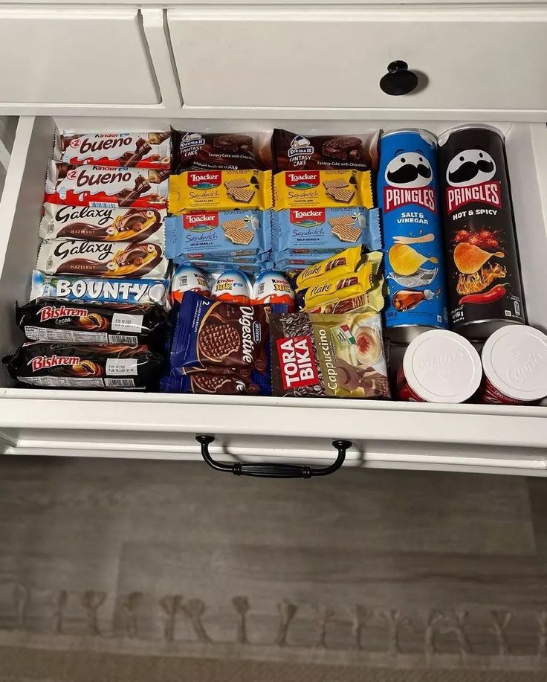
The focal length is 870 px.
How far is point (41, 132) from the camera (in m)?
0.968
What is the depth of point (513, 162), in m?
0.963
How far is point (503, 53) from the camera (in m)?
0.814
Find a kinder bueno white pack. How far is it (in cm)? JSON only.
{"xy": [106, 185], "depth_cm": 98.4}
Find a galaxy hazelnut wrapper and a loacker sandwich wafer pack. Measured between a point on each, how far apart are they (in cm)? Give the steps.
Galaxy hazelnut wrapper: at (102, 259), depth ≈ 95.8 cm
Loacker sandwich wafer pack: at (324, 230), depth ≈ 94.6 cm
Offset in the image plane ≈ 24.5 cm
Depth offset = 95.8 − 94.6 = 1.2 cm
Straight-line distance = √(offset in the image plane² + depth offset²) = √(24.5² + 1.2²) = 24.5 cm
